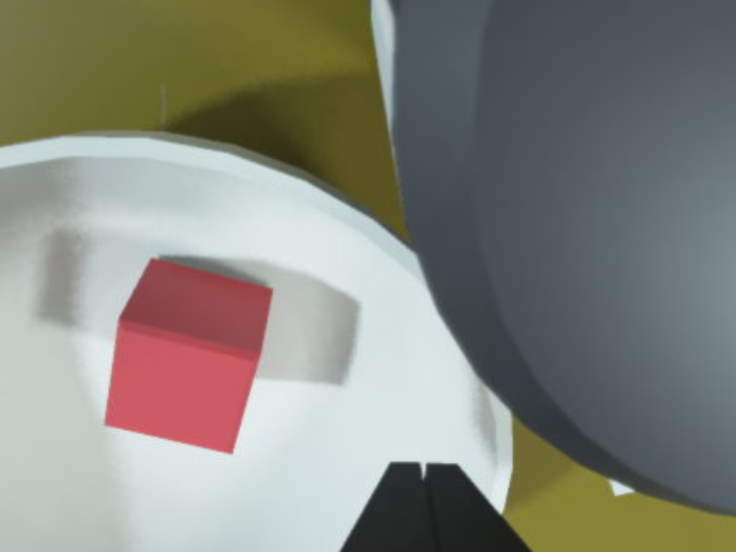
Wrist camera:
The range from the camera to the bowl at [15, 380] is 167 millimetres.
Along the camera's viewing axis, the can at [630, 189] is 39 millimetres out.
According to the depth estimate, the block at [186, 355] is 136 millimetres from the camera.
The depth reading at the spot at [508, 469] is 136 millimetres.
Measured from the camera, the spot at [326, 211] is 108 millimetres away.
